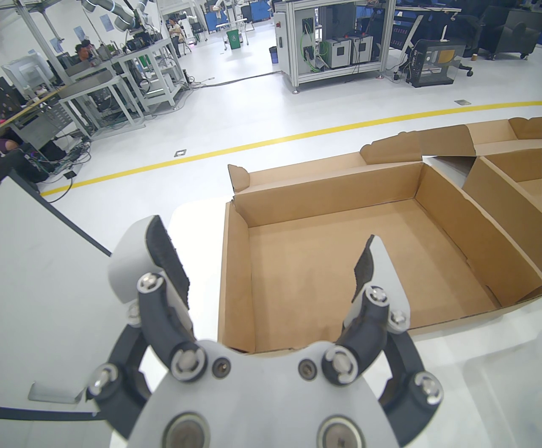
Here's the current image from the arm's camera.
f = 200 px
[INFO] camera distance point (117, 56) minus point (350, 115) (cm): 66
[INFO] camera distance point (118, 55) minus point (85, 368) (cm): 239
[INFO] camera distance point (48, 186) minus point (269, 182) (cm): 182
